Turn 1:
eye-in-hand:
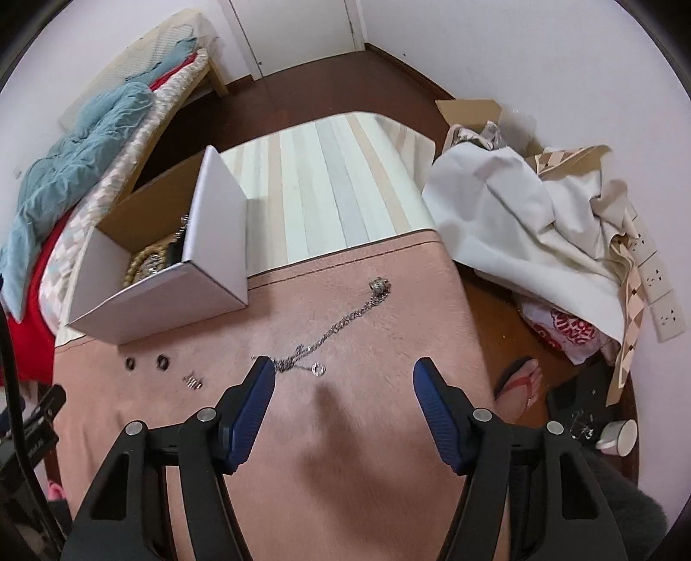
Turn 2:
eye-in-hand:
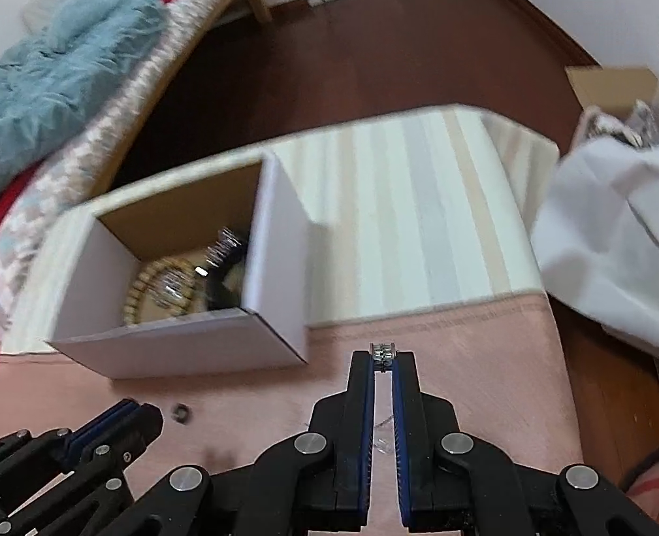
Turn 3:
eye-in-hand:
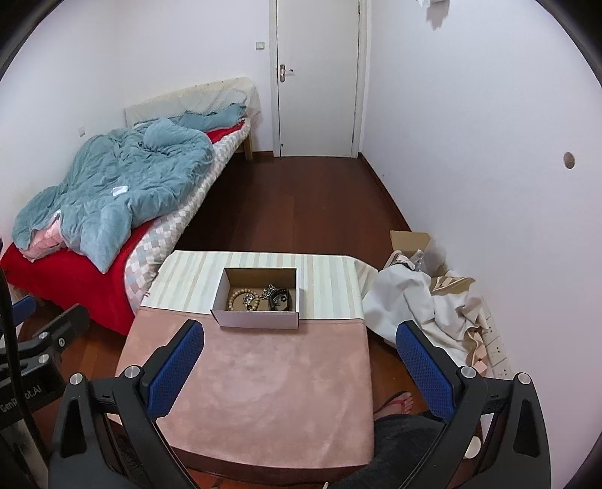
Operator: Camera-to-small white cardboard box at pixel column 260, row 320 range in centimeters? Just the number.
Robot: 46.8
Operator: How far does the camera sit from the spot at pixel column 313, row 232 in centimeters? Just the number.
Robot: 145.8
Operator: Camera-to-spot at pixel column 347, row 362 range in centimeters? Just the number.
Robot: 43.9
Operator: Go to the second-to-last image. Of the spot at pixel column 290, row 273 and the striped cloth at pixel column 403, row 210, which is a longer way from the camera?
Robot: striped cloth at pixel column 403, row 210
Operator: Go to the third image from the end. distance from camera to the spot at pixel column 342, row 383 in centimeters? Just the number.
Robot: 15.8
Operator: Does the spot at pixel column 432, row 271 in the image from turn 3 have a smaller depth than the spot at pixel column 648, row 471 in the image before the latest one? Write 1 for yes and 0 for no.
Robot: 0
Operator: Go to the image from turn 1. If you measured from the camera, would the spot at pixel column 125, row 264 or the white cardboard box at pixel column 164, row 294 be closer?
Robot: white cardboard box at pixel column 164, row 294
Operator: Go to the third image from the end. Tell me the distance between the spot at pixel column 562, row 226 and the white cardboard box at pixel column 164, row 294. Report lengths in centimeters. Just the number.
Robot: 61.5
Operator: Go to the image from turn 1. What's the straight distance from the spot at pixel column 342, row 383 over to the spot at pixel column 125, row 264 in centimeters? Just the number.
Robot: 28.7
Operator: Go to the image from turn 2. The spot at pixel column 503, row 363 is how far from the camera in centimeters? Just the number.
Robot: 20.8
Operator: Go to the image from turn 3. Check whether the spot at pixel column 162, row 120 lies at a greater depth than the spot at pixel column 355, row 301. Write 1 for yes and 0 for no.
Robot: 1
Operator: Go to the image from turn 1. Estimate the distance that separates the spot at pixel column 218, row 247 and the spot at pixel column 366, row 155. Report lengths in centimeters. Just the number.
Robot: 16.6
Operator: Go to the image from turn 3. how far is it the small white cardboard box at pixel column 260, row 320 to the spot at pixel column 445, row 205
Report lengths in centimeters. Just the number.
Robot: 99.3
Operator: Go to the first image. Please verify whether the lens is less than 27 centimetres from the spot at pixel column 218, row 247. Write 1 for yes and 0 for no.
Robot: 1
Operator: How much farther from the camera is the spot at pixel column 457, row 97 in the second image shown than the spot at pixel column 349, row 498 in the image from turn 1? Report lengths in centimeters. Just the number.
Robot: 94.9
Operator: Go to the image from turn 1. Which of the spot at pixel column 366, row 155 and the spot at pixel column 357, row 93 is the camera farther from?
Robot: spot at pixel column 357, row 93
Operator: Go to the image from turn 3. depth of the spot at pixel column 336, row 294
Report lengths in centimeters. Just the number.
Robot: 56.6
